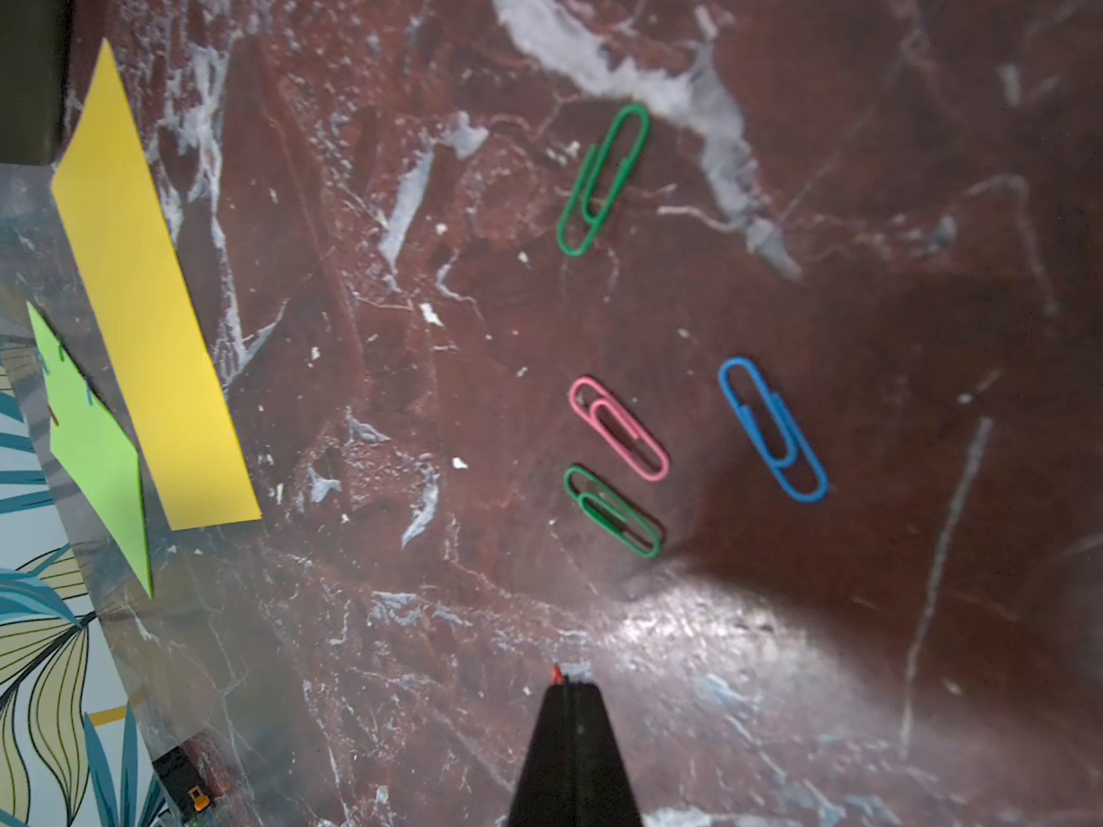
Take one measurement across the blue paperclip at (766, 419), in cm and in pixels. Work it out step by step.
Physical size ≈ 2.9 cm
Edge pixels: (730, 359), (815, 501)
Size in pixels = √((815 − 730)² + (501 − 359)²) = 165 px
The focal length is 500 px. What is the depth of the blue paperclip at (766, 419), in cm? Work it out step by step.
Distance from the camera = focal length × physical size / size in pixels = 500 × 2.9 / 165 = 8.8 cm
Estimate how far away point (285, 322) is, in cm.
18.6
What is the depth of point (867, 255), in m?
0.078
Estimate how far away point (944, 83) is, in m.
0.069
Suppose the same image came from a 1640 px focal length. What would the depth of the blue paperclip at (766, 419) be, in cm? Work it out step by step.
Distance from the camera = focal length × physical size / size in pixels = 1640 × 2.9 / 165 = 28.8 cm
